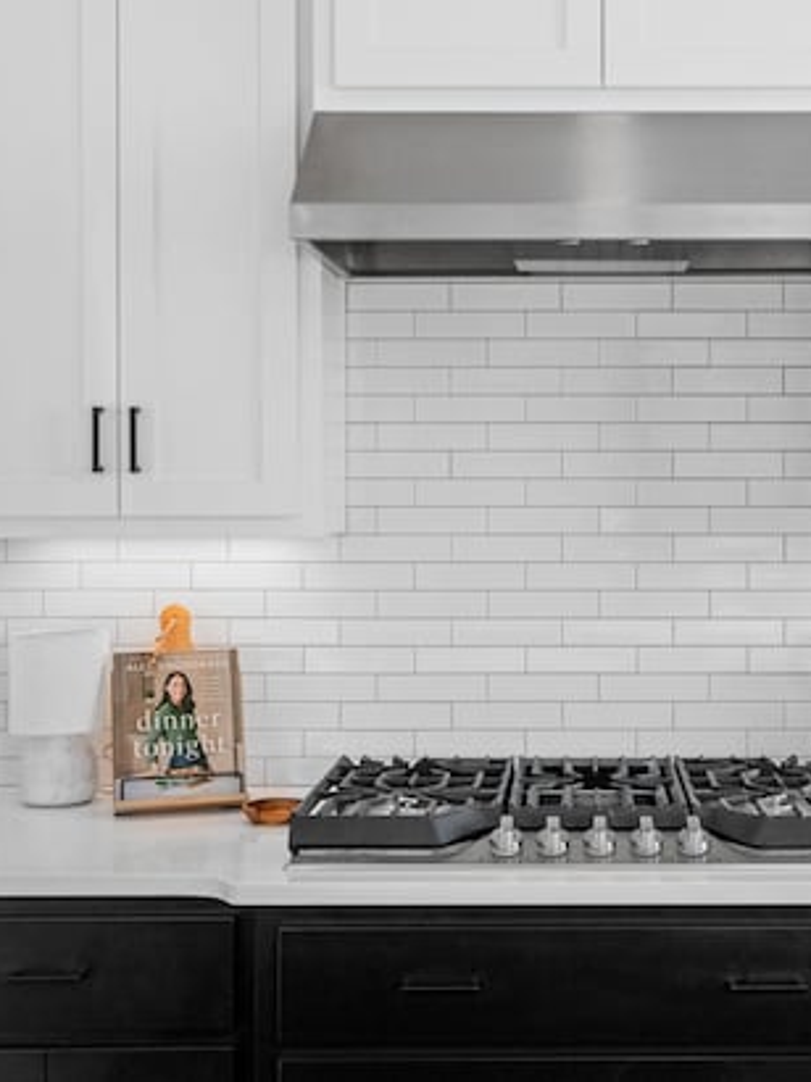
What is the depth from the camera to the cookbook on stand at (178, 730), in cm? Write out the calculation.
Opposite edges: (178, 651), (178, 810)
True span parallel to the image plane ≈ 27.9 cm
Apparent span = 810 − 651 = 159 px
Focal length ≈ 1540 px
Depth = focal length × true span ÷ apparent span = 1540 × 27.9 ÷ 159 = 270.2 cm
